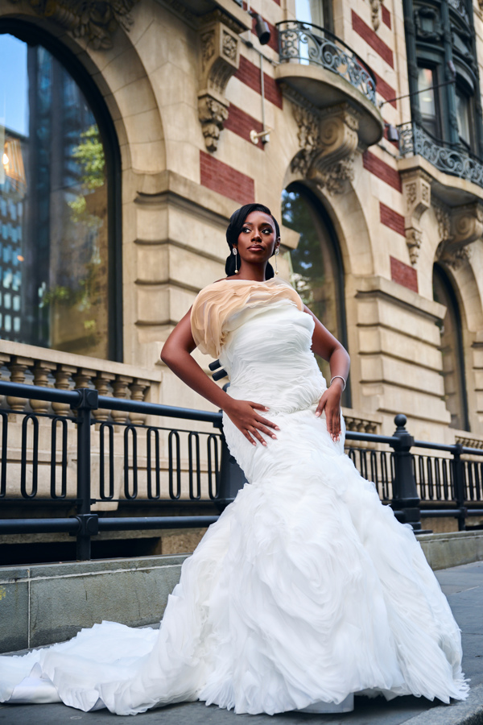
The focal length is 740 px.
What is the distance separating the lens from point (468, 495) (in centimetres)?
1421

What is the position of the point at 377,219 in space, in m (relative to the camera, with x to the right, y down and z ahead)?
(2.70, -2.84, 14.75)

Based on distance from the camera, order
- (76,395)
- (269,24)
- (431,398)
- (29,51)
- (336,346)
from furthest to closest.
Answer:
(431,398), (269,24), (29,51), (76,395), (336,346)

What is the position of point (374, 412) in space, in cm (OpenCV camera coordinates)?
(245, 92, 1362)

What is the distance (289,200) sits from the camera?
536 inches

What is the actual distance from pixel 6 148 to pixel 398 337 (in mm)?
8576

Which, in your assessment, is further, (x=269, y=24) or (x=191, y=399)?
(x=269, y=24)

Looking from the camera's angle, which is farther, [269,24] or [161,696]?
[269,24]

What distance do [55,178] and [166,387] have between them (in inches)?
115

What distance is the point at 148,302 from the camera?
947 cm

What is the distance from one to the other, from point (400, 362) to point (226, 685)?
12237mm

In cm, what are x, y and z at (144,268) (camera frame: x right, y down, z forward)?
(-125, -121, 954)

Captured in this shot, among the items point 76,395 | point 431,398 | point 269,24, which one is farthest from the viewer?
point 431,398

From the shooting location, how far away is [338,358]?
360 centimetres

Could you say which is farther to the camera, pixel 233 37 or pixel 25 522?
pixel 233 37

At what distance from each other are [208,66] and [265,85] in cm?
184

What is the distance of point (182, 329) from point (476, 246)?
17132 mm

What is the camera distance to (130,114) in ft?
32.6

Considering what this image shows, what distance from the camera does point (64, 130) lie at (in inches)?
368

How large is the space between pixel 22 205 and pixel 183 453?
11.3 feet

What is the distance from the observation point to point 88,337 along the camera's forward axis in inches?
363

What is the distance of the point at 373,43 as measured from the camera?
1577cm

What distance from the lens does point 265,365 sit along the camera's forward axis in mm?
3262
